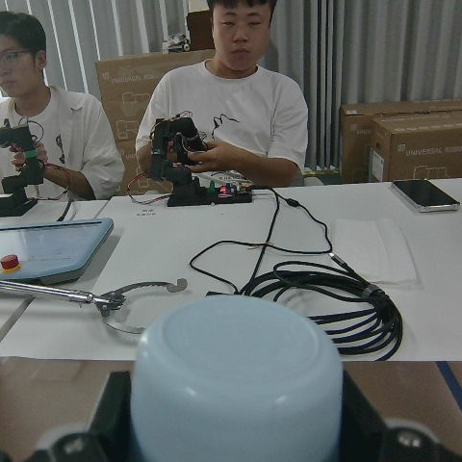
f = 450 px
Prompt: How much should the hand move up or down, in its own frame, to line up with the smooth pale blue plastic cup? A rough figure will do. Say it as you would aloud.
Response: Up: three centimetres

